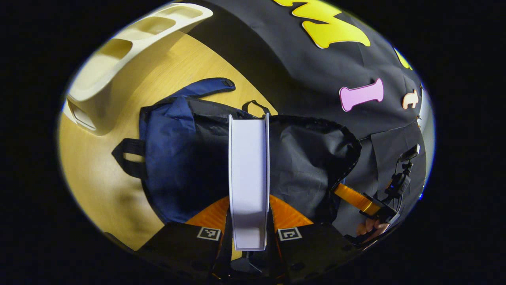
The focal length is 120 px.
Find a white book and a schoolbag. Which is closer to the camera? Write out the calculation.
White book: at (249, 178), depth ≈ 11.1 cm
Schoolbag: at (182, 166), depth ≈ 16.6 cm
Comparison: 11.1 < 16.6
Answer: white book
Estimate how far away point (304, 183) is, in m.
0.154
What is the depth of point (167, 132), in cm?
15.4
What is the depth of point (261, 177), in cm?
11.3
